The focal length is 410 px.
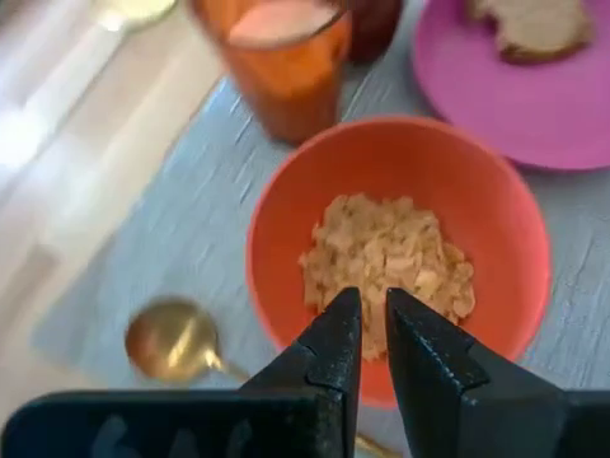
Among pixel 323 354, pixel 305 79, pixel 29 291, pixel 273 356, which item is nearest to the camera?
pixel 323 354

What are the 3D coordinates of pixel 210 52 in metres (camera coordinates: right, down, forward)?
(-0.077, -0.145, 0.346)

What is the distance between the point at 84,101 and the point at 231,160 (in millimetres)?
136

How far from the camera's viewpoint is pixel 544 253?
18.3 centimetres

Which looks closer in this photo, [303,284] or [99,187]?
[303,284]

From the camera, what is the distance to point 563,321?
0.249 meters

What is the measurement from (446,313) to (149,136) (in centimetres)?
25.0

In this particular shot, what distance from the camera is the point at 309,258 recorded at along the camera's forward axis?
243 mm

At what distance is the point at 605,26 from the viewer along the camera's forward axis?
1.019 ft

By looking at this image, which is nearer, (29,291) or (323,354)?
(323,354)

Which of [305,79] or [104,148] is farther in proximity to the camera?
[104,148]

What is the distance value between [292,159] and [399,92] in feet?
0.447

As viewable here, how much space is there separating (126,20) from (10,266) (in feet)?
0.723

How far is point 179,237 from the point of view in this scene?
0.292 m

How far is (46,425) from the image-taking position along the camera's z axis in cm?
3.7

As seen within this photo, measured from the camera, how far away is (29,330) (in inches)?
11.06

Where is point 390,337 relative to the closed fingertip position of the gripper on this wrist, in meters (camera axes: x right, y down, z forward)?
(0.001, 0.005, -0.016)

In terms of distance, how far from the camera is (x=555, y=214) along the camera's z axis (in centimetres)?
27.1

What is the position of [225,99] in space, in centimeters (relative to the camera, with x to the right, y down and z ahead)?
(-6.1, -10.1, 32.8)

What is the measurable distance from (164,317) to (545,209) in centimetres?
26.6

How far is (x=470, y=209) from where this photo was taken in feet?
0.756

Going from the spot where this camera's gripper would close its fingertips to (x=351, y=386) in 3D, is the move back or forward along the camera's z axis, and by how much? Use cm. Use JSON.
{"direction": "back", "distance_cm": 4.5}

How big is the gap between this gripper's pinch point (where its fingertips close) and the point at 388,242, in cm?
13.3

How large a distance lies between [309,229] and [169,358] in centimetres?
11.9

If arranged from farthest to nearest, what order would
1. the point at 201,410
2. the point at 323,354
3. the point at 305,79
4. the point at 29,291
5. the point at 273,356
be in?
the point at 29,291, the point at 273,356, the point at 305,79, the point at 323,354, the point at 201,410

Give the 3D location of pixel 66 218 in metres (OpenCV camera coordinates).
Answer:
(-0.170, -0.008, 0.307)

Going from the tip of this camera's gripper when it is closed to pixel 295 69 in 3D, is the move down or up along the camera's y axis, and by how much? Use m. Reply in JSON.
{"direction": "up", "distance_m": 0.103}
